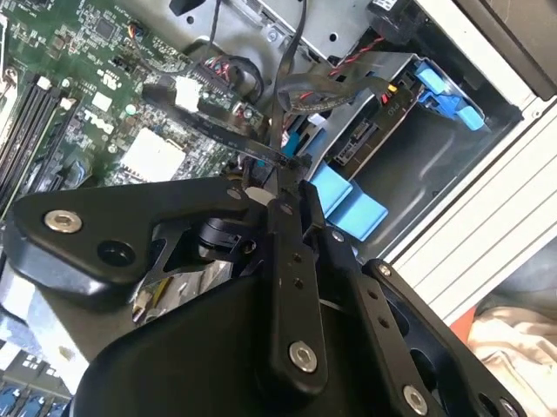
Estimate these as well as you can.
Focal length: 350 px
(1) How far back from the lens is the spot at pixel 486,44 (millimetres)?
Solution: around 161 mm
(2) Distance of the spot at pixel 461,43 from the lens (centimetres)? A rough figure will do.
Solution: around 16 cm
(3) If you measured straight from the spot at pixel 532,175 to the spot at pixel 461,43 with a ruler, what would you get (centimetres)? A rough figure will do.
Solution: around 31 cm
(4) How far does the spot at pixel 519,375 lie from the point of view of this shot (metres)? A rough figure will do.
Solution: around 0.59 m
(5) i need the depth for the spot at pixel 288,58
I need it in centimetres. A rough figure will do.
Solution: around 22 cm
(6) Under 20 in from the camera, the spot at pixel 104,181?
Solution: yes
